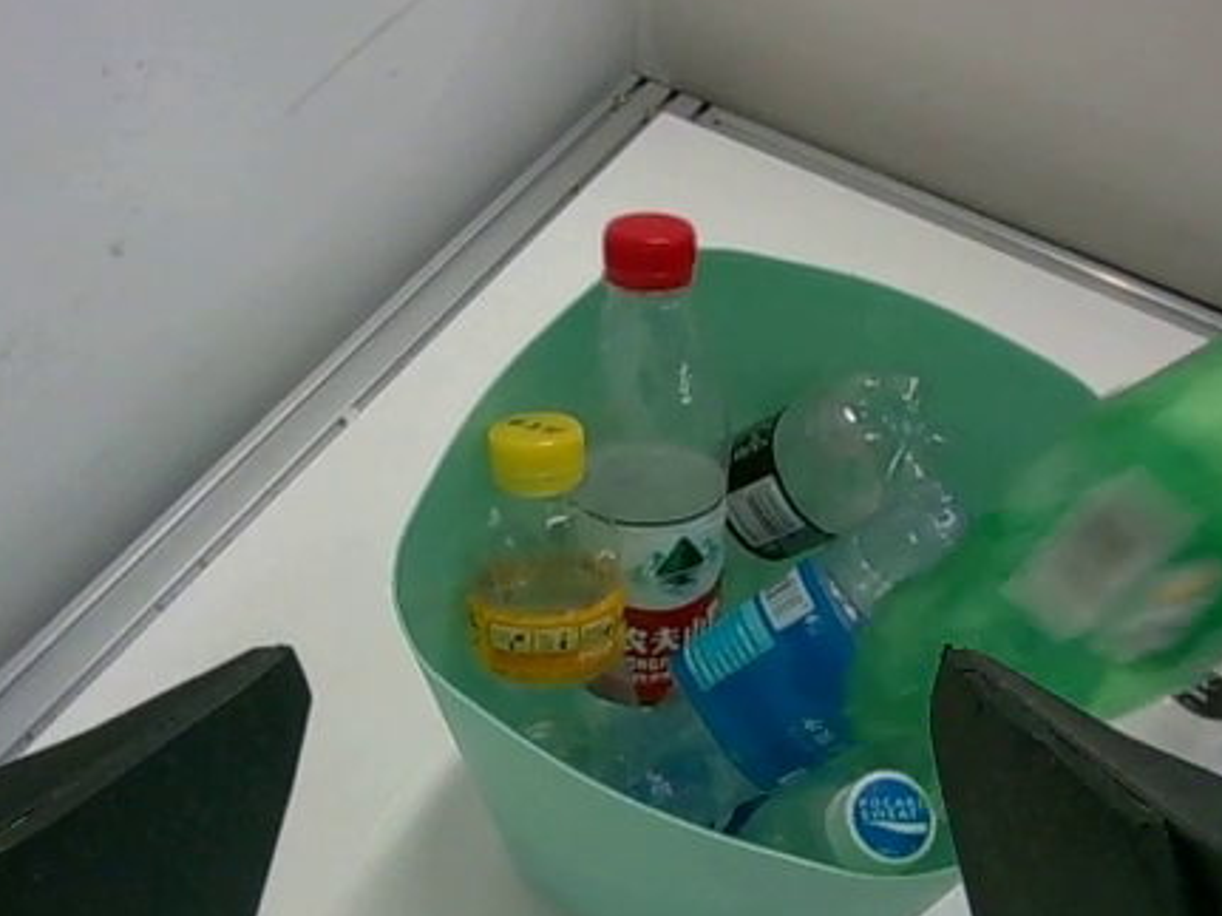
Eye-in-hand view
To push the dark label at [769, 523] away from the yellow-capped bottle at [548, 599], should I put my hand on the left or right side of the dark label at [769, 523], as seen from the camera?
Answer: Left
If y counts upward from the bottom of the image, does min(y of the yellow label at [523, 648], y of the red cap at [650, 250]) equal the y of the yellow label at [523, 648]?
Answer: Yes
